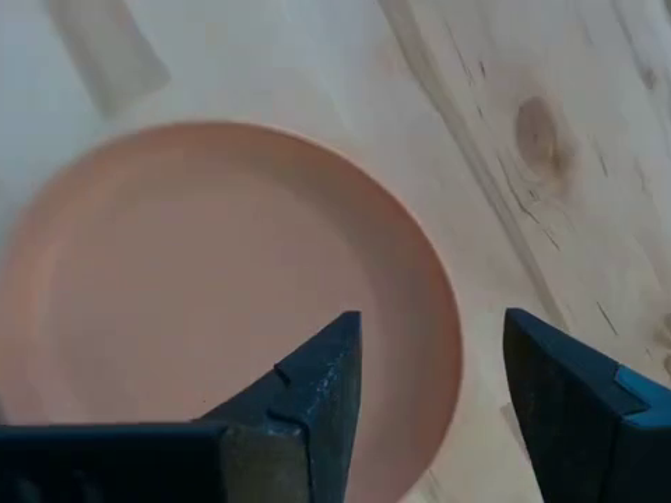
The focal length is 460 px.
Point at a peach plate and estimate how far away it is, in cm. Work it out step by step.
Location: (201, 294)
Endpoints: (10, 246), (462, 351)
Size in the image = sqrt((462 - 10)**2 + (351 - 246)**2) = 464 px
Real size ~ 18.3 cm
Depth = focal length * real size / size in the image = 460 * 18.3 / 464 = 18.1 cm
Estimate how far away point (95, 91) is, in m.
0.175
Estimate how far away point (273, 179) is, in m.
0.180
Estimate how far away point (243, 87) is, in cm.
17.7
